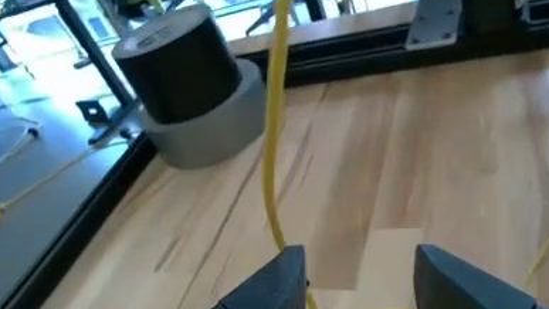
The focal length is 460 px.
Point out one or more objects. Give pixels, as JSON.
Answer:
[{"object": "cord", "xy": [273, 105]}]

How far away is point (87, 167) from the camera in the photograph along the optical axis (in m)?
2.766

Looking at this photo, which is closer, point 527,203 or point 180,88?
point 527,203

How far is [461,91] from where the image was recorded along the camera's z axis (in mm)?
430

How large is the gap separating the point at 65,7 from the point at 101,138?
0.785 m

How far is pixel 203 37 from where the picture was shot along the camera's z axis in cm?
45.1

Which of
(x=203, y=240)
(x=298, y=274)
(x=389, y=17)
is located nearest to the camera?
(x=298, y=274)

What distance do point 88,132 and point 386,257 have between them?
10.415 feet

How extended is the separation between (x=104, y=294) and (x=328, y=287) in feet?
0.649

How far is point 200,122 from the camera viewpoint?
47.0cm

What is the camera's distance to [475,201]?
1.031ft

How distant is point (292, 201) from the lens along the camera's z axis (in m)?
0.391

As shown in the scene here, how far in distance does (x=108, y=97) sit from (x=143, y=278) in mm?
3280

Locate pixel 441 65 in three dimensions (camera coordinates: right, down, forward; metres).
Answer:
(0.177, -0.093, 0.481)

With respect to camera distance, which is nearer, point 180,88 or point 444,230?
point 444,230

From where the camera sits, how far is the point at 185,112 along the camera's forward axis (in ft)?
1.548

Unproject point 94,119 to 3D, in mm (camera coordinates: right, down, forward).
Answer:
(-1246, -234, 3332)

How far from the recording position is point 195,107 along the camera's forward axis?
1.536ft
